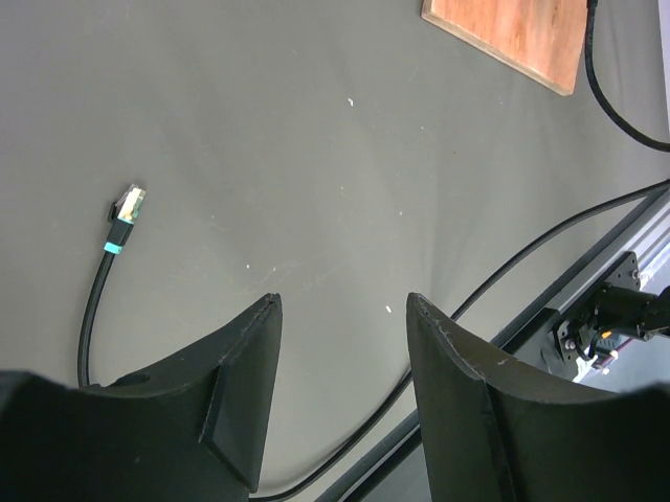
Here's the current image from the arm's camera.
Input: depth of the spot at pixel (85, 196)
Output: 248 millimetres or so.
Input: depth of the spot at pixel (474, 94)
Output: 395 millimetres or so.
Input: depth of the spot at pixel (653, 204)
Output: 632 millimetres or so.
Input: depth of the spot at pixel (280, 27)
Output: 292 millimetres or so.
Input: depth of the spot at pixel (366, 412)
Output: 389 millimetres or so.
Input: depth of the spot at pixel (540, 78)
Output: 430 millimetres or so.
